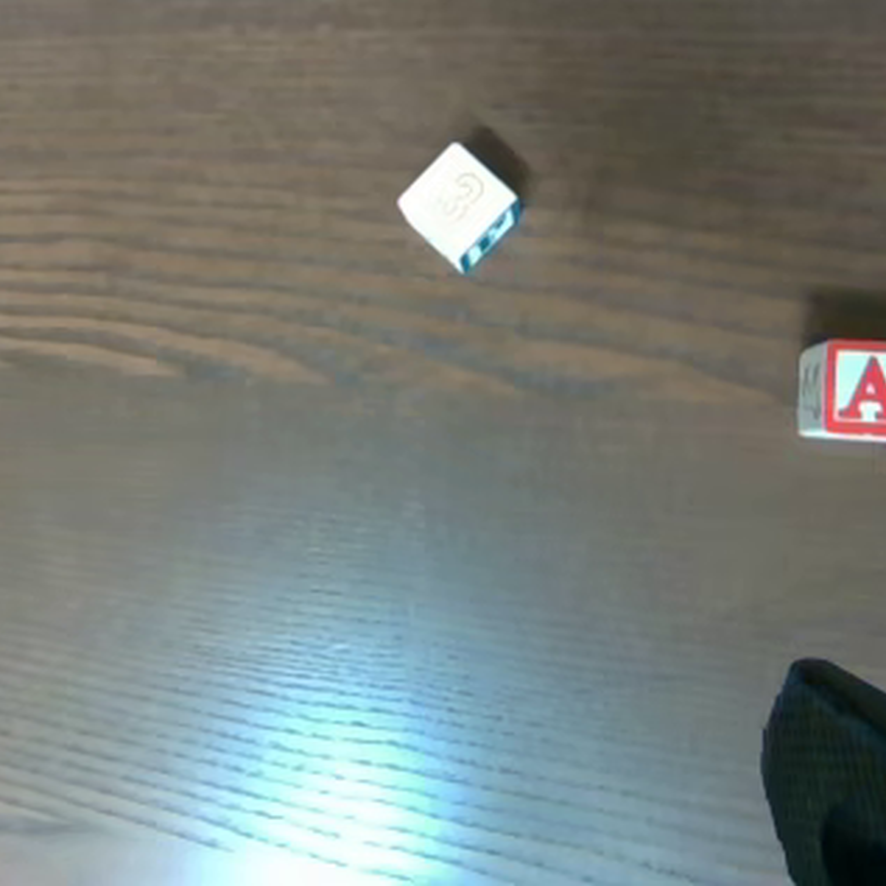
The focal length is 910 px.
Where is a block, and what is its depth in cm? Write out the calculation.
Pixel: (867, 378)
Edge pixels: (863, 342), (863, 440)
Size in pixels = 440 - 342 = 98 px
Physical size ≈ 3.1 cm
Depth = focal length × physical size / size in pixels = 910 × 3.1 / 98 = 28.8 cm
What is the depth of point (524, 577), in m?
0.33
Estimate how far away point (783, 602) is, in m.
0.31
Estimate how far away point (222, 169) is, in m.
0.37
